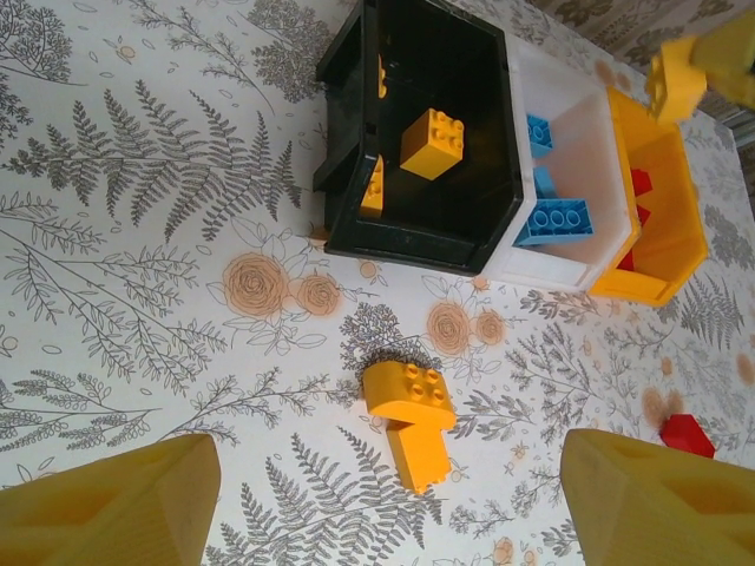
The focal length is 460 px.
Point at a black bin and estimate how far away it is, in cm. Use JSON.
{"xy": [444, 58], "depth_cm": 35.3}
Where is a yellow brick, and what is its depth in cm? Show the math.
Position in the image: (433, 140)
Opposite edges: (420, 174), (446, 115)
Apparent span = sqrt((446 - 420)^2 + (174 - 115)^2) = 64 px
Actual span: about 4.8 cm
Distance = focal length * actual span / apparent span = 460 * 4.8 / 64 = 34.5 cm
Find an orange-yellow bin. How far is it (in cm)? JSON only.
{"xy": [669, 248], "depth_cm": 44.2}
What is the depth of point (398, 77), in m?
0.374
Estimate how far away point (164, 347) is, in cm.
24.6
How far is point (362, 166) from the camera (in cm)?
25.0
